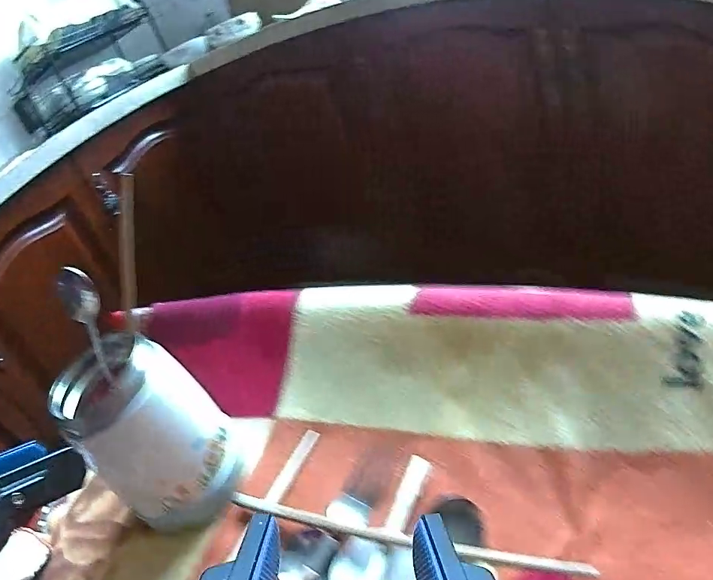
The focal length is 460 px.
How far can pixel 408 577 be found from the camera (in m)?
0.220

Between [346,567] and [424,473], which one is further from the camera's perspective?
[424,473]

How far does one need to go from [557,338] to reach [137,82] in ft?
4.735

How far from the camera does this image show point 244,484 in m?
0.312

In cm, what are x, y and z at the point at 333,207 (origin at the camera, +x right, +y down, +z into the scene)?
(-5.4, -21.0, 115.7)

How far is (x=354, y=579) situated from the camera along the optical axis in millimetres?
227

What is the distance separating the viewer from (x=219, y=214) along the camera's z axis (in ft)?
3.799

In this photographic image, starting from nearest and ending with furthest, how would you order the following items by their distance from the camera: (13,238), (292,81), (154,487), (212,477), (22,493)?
(22,493), (154,487), (212,477), (13,238), (292,81)

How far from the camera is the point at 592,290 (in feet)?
3.243

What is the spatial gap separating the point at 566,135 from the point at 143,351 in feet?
2.722

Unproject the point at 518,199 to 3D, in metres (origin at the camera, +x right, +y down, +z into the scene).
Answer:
(0.339, -0.206, 0.941)

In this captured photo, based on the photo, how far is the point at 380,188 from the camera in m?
1.072

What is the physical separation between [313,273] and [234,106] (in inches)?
20.93

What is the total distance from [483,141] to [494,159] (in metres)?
0.043

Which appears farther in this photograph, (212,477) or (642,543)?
(212,477)

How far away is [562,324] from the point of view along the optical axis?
0.283 meters

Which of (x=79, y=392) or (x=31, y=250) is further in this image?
(x=31, y=250)

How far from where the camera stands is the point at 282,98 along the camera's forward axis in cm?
99.9

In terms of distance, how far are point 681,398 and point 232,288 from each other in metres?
1.113

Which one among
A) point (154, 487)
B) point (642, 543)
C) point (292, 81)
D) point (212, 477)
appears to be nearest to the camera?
point (642, 543)

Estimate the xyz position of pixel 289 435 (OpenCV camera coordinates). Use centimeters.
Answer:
(-5.1, 10.8, 33.4)

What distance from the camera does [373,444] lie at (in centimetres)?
30.3

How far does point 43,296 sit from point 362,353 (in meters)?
0.710
